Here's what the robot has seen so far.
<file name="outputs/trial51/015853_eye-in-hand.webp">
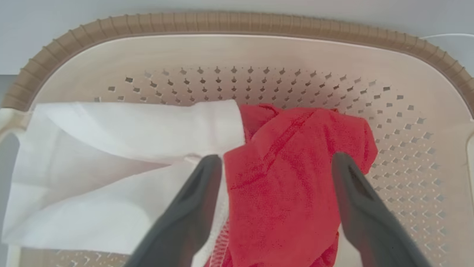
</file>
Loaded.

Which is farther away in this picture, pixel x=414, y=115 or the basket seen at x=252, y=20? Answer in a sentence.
Of pixel x=414, y=115 and the basket seen at x=252, y=20, the one farther from the camera is pixel x=414, y=115.

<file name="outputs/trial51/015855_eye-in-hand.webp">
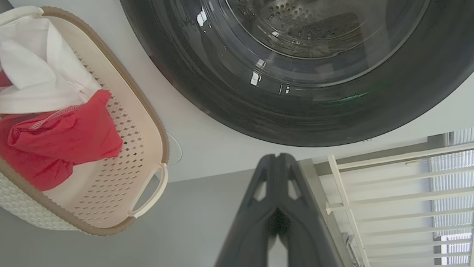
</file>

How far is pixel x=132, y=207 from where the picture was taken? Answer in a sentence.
The camera sees pixel x=132, y=207 at a depth of 50.5 centimeters.

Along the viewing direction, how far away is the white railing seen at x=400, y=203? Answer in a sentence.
The white railing seen at x=400, y=203 sits 169.1 centimeters from the camera.

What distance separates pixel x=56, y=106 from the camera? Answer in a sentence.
The photo places pixel x=56, y=106 at a depth of 40.2 centimeters.

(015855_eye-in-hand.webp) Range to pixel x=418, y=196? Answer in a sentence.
Looking through the camera, pixel x=418, y=196 is about 160.9 centimeters away.

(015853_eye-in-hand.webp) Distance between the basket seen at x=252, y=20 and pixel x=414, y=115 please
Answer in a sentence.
The Euclidean distance from the basket seen at x=252, y=20 to pixel x=414, y=115 measures 14.5 centimeters.

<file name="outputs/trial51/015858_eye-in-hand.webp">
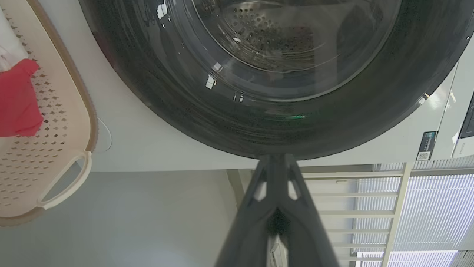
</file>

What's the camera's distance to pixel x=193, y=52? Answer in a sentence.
From the viewpoint of this photo, pixel x=193, y=52 is 44.4 centimeters away.

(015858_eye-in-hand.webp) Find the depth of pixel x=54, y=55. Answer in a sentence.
Pixel x=54, y=55 sits 45.5 centimeters from the camera.

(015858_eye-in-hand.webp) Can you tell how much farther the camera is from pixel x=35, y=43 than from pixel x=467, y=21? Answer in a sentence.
Taking pixel x=467, y=21 as the reference, pixel x=35, y=43 is farther away by 15.2 centimeters.

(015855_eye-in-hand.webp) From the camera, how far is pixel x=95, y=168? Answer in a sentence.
As far as I can tell, pixel x=95, y=168 is 56.2 centimeters from the camera.

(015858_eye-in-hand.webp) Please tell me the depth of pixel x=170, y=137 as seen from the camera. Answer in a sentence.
The photo places pixel x=170, y=137 at a depth of 50.9 centimeters.

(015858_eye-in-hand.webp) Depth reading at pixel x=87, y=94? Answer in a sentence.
As far as I can tell, pixel x=87, y=94 is 49.3 centimeters from the camera.

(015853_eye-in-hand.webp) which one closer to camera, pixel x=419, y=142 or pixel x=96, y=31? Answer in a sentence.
Between pixel x=419, y=142 and pixel x=96, y=31, the one that comes first in depth is pixel x=96, y=31.

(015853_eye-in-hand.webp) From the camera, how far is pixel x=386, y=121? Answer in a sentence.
Pixel x=386, y=121 sits 23.3 centimeters from the camera.

